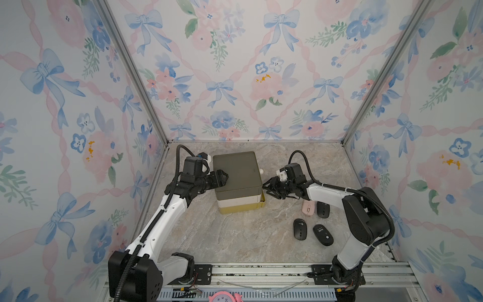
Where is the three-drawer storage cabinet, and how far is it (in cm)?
(242, 190), 77.3 cm
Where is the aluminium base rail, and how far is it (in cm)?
(386, 275), 77.6 cm
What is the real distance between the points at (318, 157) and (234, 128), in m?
0.556
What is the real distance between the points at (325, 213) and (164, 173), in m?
0.887
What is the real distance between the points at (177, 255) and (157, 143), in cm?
75.4
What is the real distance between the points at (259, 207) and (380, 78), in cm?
86.6
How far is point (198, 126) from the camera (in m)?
1.187
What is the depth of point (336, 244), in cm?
83.8
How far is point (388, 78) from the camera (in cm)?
90.5
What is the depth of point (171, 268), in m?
0.554
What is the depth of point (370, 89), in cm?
98.3
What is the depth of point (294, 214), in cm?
92.4
